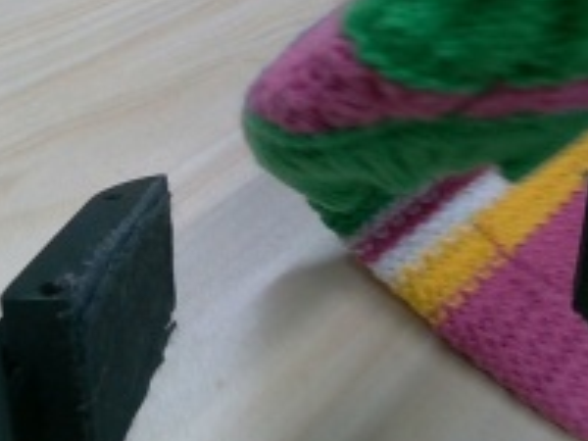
Estimate the distance between the camera and the spot at 401,283. Give it in inches. Leave out the unit.
6.8
How much farther away does the spot at 557,330 sit than the spot at 51,263, in inches? Leave out the unit.
3.5
What is the depth value of the spot at 280,274, in inches? Leave out the unit.
6.9
What is the distance between the camera and the spot at 92,280, in inches? Leave out the unit.
2.9
